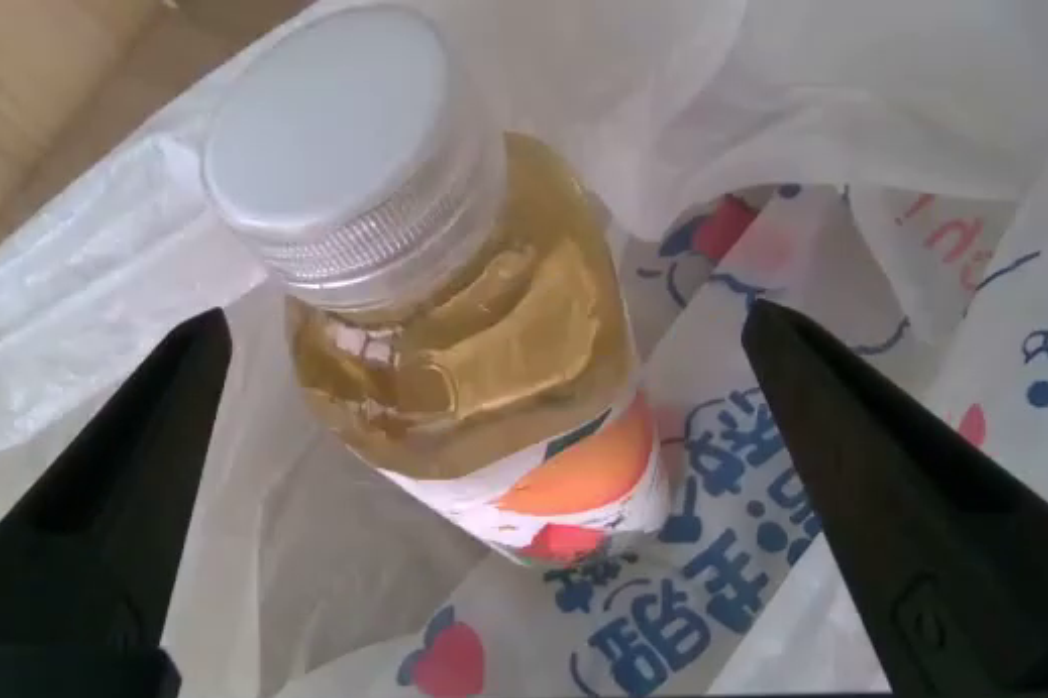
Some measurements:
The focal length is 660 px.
Question: If I add a logo on one half, which half keeps it off the white cap at x=356, y=152, left or right?
[A] right
[B] left
Answer: [A] right

Question: Which of the image's two halves, left or right, should you print if you want the white cap at x=356, y=152 in the print?
[A] right
[B] left
Answer: [B] left

